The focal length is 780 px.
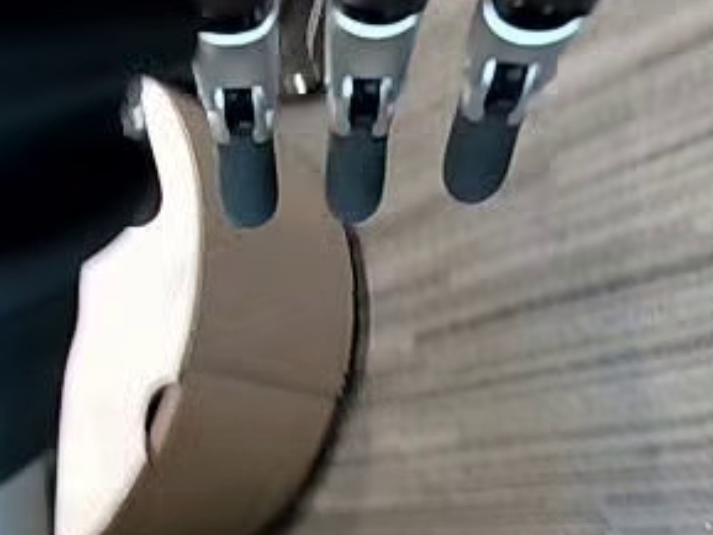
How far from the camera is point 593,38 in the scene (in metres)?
0.748

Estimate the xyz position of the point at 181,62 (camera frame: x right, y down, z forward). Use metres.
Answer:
(-0.015, -0.018, 0.068)

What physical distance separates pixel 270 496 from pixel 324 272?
9.69 inches

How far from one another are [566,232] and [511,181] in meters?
0.074

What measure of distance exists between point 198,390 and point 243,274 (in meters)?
0.134

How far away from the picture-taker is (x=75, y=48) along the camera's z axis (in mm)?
53

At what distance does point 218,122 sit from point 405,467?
24.88 inches

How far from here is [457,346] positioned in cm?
75.3

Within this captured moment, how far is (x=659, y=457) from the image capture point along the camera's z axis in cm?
63.3

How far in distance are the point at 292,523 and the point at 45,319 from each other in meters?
0.817

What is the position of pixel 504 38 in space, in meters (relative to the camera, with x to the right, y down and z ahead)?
(0.022, -0.035, 0.136)

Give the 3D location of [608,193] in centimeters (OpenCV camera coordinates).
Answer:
(20.0, -5.7, 70.6)

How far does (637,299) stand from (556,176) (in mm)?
132

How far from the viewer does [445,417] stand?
2.438ft

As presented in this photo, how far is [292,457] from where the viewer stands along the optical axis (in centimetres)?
79.3

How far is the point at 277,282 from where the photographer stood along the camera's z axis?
2.612 ft

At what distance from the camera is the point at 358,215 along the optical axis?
20.9 centimetres

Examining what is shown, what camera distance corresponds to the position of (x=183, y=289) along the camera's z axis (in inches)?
27.93
